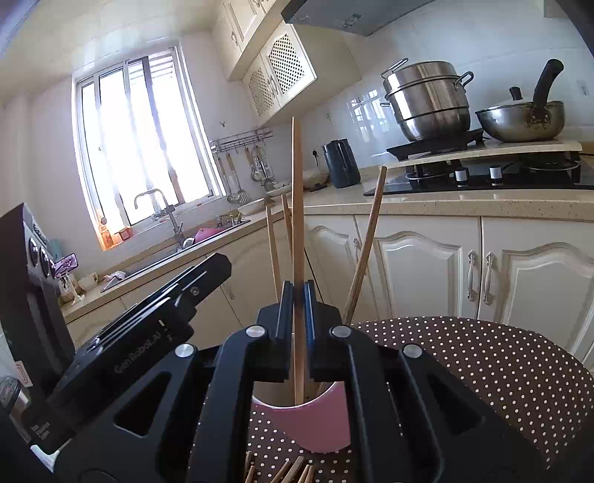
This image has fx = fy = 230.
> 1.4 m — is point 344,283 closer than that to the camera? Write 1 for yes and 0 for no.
1
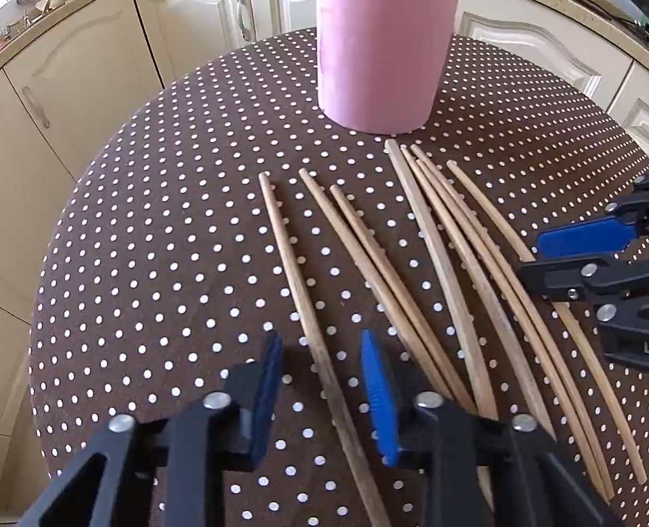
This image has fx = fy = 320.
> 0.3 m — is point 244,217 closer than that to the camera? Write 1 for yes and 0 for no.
1
